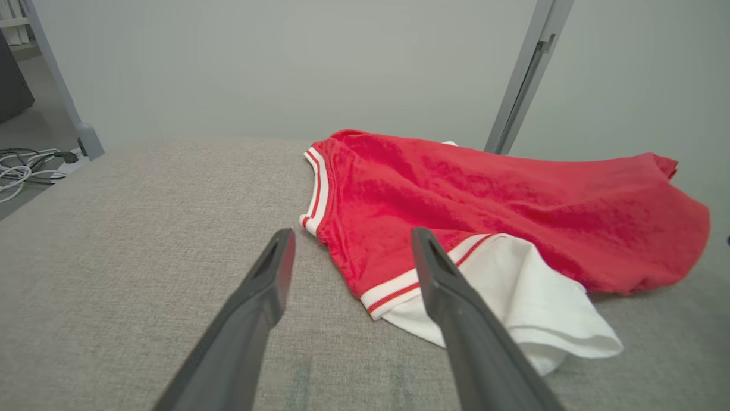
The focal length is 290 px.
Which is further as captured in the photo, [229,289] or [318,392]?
[229,289]

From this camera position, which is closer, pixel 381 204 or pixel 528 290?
pixel 528 290

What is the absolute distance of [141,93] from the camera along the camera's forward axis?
2.103ft

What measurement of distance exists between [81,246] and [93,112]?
67.9 centimetres

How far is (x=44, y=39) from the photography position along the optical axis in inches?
22.38

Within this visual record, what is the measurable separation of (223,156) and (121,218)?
12.8 cm

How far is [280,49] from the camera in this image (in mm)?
591

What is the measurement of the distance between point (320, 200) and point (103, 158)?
0.293 metres

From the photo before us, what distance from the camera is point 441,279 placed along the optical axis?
0.257 feet

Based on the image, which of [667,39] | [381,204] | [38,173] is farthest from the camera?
[38,173]

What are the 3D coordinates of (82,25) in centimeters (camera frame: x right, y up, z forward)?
(-56.8, 36.3, 55.9)

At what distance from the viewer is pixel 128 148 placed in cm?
35.9

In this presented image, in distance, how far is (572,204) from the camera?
0.239m

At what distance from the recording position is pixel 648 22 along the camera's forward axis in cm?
54.8

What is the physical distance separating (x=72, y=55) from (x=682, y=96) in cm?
132.4

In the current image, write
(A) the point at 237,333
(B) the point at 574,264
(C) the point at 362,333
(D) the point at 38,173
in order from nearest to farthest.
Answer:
(A) the point at 237,333 < (C) the point at 362,333 < (B) the point at 574,264 < (D) the point at 38,173

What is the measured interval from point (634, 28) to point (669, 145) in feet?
1.045

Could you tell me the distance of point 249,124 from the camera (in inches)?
26.85

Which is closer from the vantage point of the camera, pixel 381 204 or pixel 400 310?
pixel 400 310

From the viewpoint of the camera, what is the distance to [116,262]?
19.6cm

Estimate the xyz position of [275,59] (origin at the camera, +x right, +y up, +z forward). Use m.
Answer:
(-0.182, 0.297, 0.602)

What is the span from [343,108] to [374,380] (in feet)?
1.959

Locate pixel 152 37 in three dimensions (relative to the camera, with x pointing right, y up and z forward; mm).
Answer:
(-427, 338, 576)
